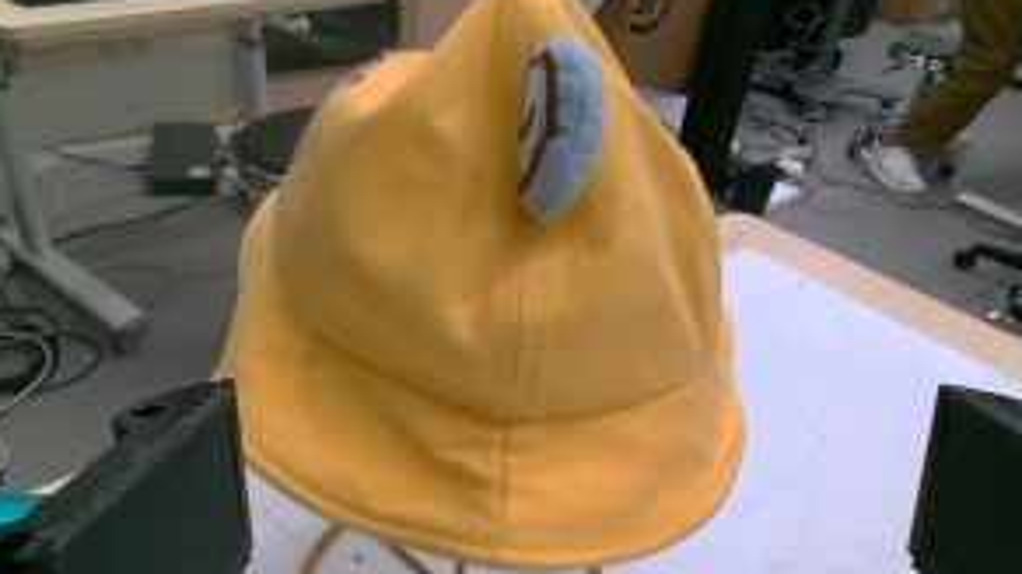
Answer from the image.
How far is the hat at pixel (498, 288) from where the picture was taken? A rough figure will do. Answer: Approx. 20 cm
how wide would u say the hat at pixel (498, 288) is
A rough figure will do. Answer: Approx. 15 cm
